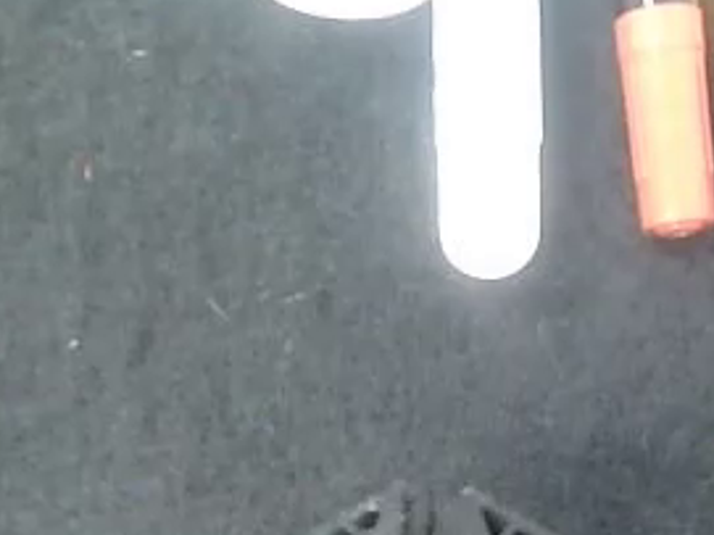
The range from the camera to the white pen near (488, 69) is 129 mm.
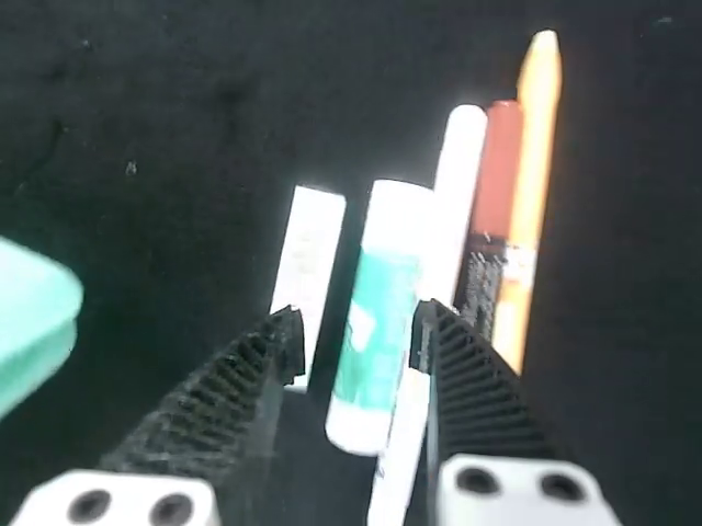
The range from the camera to the brown pen near (499, 208) is 162 mm.
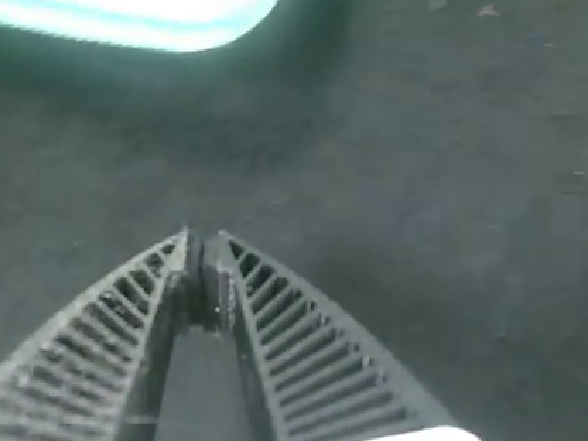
The range from the camera to pixel (494, 27) is 201 mm.
